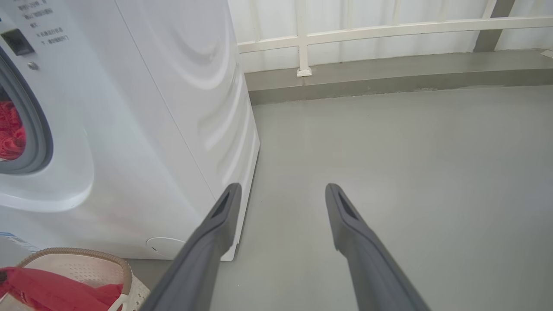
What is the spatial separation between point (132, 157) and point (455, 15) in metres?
1.354

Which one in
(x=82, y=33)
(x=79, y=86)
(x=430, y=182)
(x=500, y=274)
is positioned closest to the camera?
(x=82, y=33)

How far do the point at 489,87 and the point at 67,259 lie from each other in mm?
1570

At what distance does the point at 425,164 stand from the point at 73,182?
0.837 meters

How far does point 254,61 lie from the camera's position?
1.155 m

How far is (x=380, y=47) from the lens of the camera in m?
1.094

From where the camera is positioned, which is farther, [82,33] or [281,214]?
[281,214]

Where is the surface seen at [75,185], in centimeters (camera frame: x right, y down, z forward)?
(-32.8, 2.0, 33.7)

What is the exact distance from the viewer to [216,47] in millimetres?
427

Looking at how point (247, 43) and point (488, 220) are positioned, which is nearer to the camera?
point (488, 220)

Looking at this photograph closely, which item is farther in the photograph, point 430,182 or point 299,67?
point 299,67

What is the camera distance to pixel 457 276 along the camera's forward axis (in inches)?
15.98

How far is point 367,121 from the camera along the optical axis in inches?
33.13

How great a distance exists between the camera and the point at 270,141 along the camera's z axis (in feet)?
2.712

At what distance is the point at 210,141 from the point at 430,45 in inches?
50.98

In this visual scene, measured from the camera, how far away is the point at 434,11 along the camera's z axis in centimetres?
89.5

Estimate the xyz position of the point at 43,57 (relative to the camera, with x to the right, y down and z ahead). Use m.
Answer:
(-0.212, -0.106, 0.181)

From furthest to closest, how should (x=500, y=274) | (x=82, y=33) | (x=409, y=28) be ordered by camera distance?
(x=409, y=28) > (x=500, y=274) > (x=82, y=33)

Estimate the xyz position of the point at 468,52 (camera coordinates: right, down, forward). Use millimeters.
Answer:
(1000, -628, 1044)

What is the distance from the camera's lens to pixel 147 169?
27.2cm

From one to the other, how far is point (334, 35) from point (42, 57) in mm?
1078

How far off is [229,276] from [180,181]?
0.287m

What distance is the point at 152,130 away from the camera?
9.46 inches
